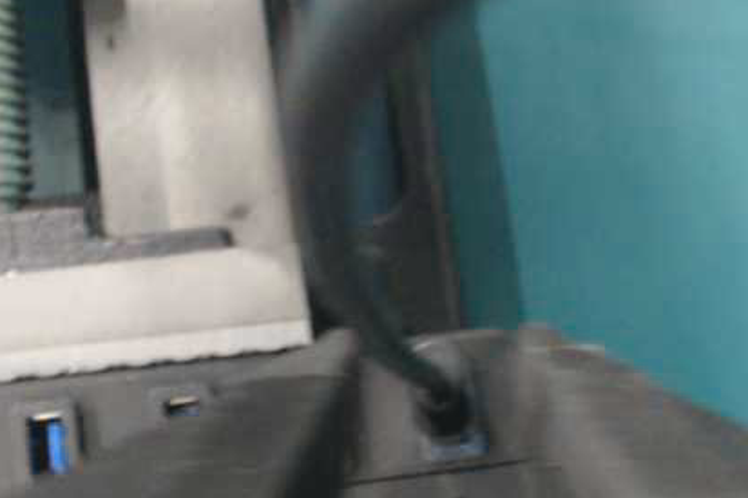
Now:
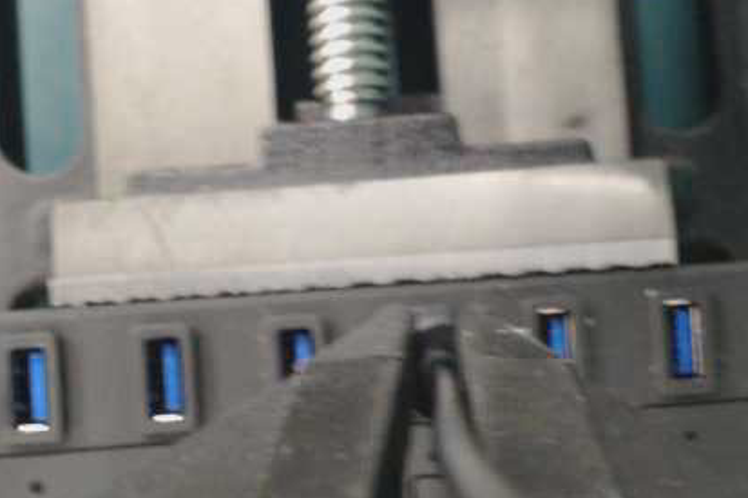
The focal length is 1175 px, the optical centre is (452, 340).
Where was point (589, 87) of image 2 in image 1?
[251, 178]
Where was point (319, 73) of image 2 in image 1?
out of view
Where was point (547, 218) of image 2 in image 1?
[177, 305]
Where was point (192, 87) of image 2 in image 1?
out of view
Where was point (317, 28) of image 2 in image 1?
out of view
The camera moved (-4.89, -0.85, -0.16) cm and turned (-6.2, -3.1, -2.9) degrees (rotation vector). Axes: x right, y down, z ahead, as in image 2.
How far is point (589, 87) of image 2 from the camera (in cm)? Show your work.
In image 1: (251, 178)
Lens distortion: small
Corrected for the turn = (251, 178) rotated by (6.2, 3.1, 2.9) degrees = (324, 39)
Disparity in x = 324 − 589 = -265 px
Pixels from centre = 324 − 452 = -128 px
Depth = (focal length × move right − pixels from centre × move ahead) / disparity = (1175 × (-4.89) − (-128) × (-0.16)) / (-265) = (-5745.75 − 20.48) / (-265) = -5766.23 / (-265) = 21.8 cm
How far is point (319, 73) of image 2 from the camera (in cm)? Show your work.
In image 1: out of view, so can't triangulate
Estimated depth ≈ 20.1 cm
